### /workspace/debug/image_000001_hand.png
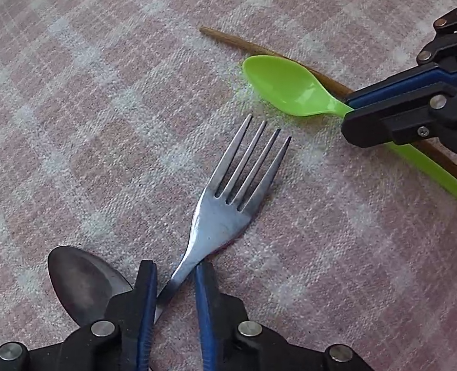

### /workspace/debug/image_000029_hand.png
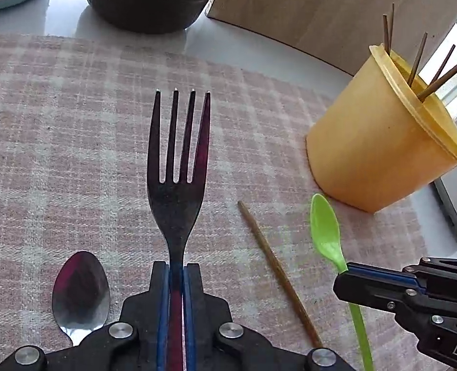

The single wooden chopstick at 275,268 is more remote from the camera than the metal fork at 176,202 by 10.3 cm.
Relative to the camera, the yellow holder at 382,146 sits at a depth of 24.0 cm.
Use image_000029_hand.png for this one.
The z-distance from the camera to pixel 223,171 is 25.4 cm.
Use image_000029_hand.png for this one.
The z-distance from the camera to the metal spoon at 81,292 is 14.8 cm.
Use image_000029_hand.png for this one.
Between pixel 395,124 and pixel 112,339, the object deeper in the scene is pixel 395,124.
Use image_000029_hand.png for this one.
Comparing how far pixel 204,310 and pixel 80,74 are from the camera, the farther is pixel 80,74.
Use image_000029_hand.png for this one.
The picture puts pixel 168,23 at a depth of 30.7 cm.
